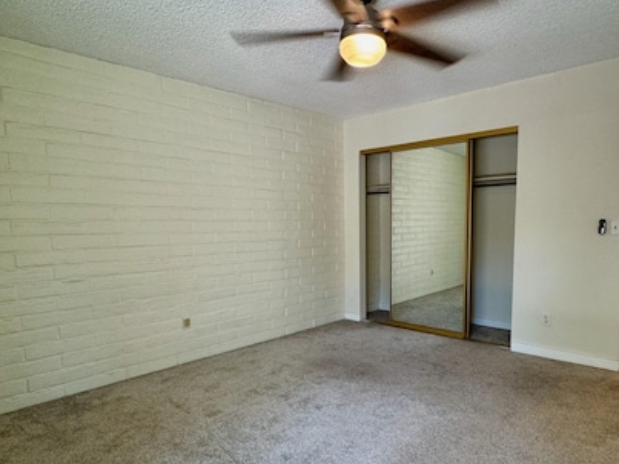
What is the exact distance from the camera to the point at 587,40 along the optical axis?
2772mm

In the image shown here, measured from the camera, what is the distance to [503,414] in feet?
8.02

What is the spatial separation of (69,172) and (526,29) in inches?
133

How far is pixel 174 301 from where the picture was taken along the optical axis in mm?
3757

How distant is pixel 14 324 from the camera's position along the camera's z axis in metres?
2.99

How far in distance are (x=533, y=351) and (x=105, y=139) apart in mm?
4145

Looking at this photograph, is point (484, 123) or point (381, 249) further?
point (381, 249)

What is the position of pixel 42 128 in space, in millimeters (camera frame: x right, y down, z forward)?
(-1852, -704, 3147)

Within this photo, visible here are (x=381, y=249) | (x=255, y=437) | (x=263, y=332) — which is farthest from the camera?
(x=381, y=249)

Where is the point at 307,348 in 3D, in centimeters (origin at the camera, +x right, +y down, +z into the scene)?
(1, 121, 408)

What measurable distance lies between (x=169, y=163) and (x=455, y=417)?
3.09 meters

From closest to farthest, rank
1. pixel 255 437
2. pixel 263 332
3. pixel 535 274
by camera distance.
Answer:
1. pixel 255 437
2. pixel 535 274
3. pixel 263 332

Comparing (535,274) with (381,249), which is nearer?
(535,274)

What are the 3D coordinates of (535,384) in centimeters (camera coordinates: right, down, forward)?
(176, 119, 287)

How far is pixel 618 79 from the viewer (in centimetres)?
307

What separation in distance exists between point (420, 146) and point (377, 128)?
0.61 meters

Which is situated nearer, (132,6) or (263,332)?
(132,6)

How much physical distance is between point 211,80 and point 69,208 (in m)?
1.59

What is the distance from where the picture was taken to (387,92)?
405cm

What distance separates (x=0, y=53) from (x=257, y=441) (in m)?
3.02

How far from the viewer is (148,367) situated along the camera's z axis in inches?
141

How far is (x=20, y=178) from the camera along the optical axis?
305 cm

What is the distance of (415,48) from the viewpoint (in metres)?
2.67
